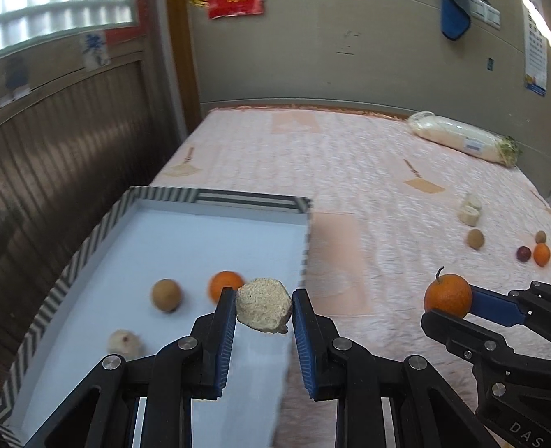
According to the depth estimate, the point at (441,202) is 31.8cm from the camera.
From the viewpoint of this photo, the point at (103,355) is 15.7cm away.
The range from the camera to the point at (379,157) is 41.0cm.
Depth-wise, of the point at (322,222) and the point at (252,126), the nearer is the point at (322,222).
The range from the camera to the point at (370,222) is 28.3cm.
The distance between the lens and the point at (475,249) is 24.4cm.
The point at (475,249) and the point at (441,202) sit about 9.7cm from each other.
